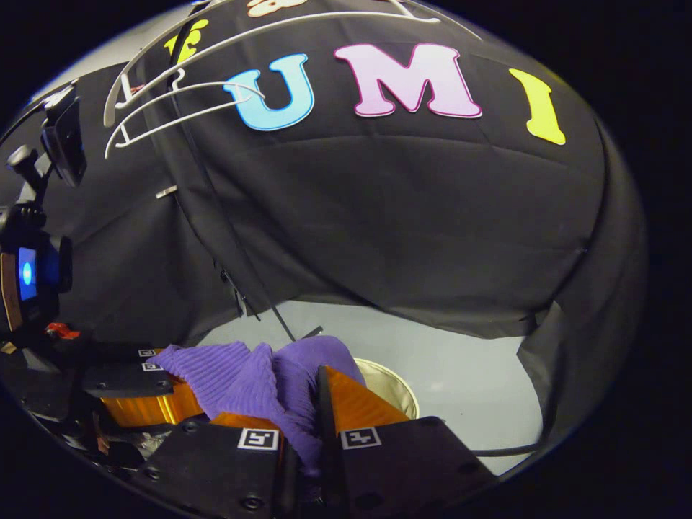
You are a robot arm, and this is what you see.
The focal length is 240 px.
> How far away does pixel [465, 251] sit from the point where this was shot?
Roughly 75.6 centimetres
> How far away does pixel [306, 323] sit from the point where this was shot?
Roughly 111.0 centimetres
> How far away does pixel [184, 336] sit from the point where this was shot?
Roughly 103.8 centimetres
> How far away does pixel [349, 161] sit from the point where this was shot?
Roughly 68.0 centimetres
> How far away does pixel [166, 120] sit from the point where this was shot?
Roughly 53.2 centimetres
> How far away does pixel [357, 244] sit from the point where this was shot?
Roughly 89.8 centimetres
